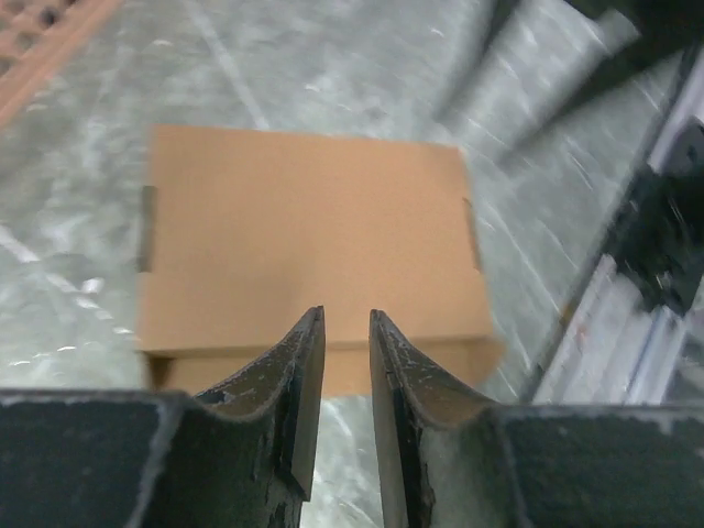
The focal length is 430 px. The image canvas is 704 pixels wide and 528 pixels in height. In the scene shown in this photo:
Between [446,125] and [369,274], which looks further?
[446,125]

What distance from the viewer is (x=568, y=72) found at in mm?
400

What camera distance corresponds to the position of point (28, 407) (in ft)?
0.113

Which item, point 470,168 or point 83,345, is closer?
point 83,345

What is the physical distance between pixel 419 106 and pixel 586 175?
6.18 inches

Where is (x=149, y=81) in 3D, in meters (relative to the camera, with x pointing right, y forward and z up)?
(-0.137, 0.290, 0.126)

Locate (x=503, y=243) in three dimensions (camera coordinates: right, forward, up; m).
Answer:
(0.114, 0.323, 0.017)

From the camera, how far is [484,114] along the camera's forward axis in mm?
357

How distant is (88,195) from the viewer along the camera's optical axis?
0.258 metres

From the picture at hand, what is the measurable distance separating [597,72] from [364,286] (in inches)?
5.90

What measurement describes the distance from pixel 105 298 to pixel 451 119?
0.919 ft

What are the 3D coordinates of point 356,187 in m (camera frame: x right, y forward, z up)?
(0.004, 0.268, 0.049)

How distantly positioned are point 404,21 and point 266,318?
0.289m

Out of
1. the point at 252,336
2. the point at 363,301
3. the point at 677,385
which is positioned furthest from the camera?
the point at 677,385

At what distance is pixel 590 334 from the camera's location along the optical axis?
1.043ft

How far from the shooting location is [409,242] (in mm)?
265

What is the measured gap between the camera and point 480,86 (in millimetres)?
365

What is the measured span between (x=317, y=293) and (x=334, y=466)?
10.2 centimetres

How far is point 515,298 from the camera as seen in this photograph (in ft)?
1.021

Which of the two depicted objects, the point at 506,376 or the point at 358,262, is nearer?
the point at 358,262

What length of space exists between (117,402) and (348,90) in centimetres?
32.9

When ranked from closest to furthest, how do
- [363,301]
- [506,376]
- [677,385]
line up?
[363,301] → [506,376] → [677,385]

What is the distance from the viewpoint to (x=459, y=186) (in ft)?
0.946
